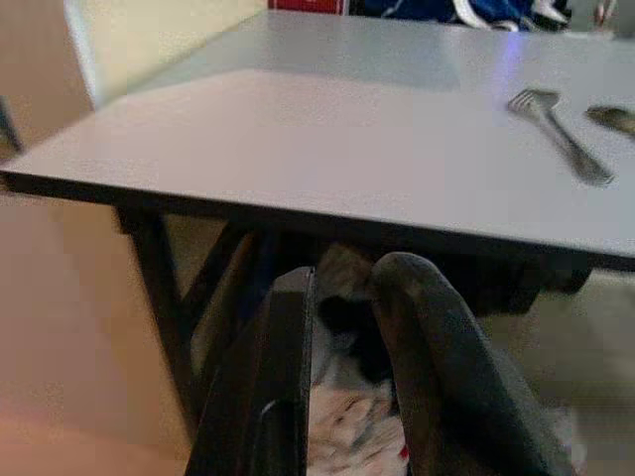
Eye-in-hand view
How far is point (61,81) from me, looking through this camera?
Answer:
0.331 m
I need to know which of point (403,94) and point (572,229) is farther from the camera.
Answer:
point (403,94)
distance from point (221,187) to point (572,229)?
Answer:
0.217 m
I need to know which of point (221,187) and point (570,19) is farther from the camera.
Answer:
point (570,19)
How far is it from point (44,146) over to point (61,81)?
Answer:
0.083 m
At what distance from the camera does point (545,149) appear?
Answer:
0.322 m
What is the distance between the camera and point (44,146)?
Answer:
0.282 m
